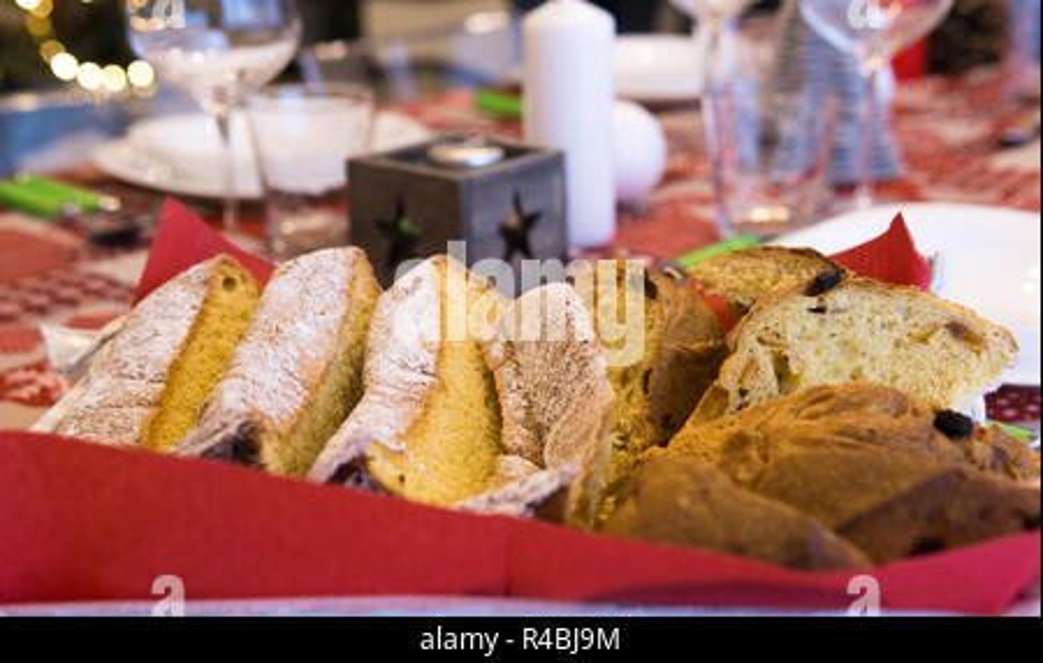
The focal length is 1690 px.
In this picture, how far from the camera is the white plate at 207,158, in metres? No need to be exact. around 1.22 m
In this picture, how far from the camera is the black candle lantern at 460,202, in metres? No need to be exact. around 0.98 m
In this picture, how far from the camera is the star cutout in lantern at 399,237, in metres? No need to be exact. around 1.01 m
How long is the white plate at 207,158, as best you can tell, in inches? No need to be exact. around 10 in
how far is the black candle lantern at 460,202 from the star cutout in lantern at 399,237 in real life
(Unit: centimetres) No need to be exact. around 6 cm
